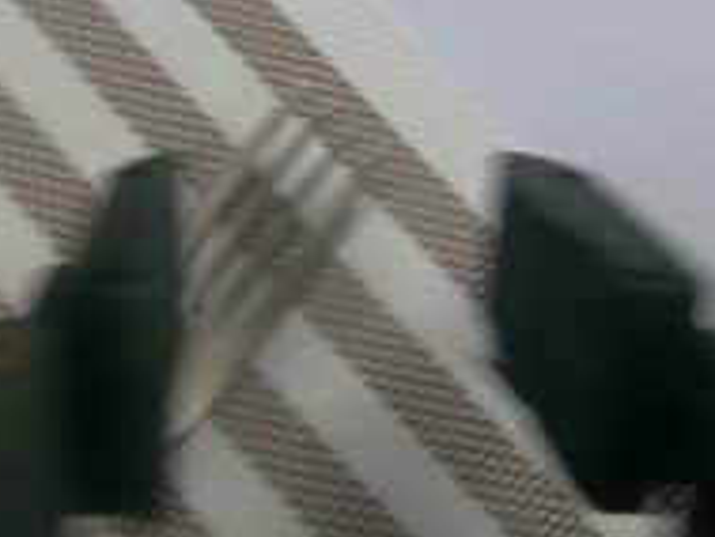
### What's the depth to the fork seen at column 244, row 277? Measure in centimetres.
~13.7cm

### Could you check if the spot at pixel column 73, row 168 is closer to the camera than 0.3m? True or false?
true

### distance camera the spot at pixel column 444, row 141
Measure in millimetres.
~147mm

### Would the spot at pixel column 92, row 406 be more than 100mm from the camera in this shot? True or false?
false

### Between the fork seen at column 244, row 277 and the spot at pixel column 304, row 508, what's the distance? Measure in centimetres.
~3.9cm

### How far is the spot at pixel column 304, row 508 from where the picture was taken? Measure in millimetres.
~130mm

